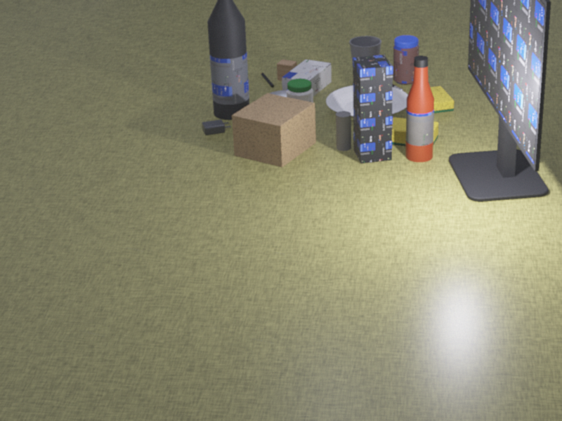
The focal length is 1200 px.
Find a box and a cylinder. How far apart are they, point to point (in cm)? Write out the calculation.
Box: pixel (372, 108), depth ≈ 256.7 cm
Cylinder: pixel (343, 130), depth ≈ 266.2 cm
Gap across the image ≈ 7.0 cm
Depth gap = 266.2 - 256.7 = 9.5 cm
Straight-line distance = sqrt(gap across the image^2 + depth gap^2) = sqrt(7.0^2 + 9.5^2) = 11.8 cm
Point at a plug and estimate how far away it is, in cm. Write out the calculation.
Location: (214, 127)
Edges: (202, 129), (224, 125)
Span in the image = sqrt((224 - 202)^2 + (129 - 125)^2) = 22 px
True span ≈ 5.2 cm
Depth = focal length * true span / span in the image = 1200 * 5.2 / 22 = 283.6 cm
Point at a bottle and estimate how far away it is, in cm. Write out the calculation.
Location: (419, 114)
Edges: (419, 162), (420, 55)
Span in the image = sqrt((420 - 419)^2 + (162 - 55)^2) = 107 px
True span ≈ 23.7 cm
Depth = focal length * true span / span in the image = 1200 * 23.7 / 107 = 265.8 cm
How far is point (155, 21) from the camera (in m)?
3.522
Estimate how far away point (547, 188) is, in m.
2.466
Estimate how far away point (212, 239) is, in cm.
234.9
